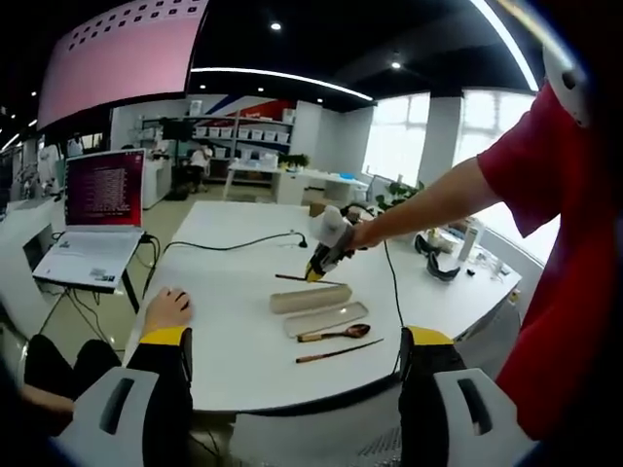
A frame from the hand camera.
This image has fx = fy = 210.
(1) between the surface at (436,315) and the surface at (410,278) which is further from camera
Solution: The surface at (410,278)
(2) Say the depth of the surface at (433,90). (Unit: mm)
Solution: 2369 mm
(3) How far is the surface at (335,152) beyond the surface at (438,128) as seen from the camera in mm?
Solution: 3595 mm
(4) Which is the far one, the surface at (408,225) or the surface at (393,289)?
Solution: The surface at (393,289)
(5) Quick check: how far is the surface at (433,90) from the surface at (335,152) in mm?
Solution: 3895 mm
